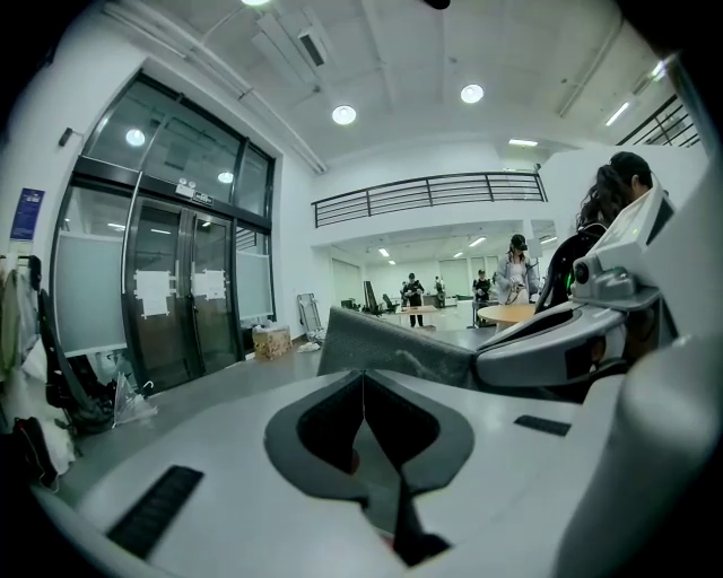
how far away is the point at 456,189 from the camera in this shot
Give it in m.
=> 3.399 meters
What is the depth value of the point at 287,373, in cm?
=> 214.3 centimeters
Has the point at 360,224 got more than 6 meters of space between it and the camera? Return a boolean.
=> False
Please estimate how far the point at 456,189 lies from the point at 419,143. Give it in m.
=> 1.701 meters
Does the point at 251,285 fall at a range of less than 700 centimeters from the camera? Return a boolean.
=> True
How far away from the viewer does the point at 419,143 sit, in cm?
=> 364.1 centimeters
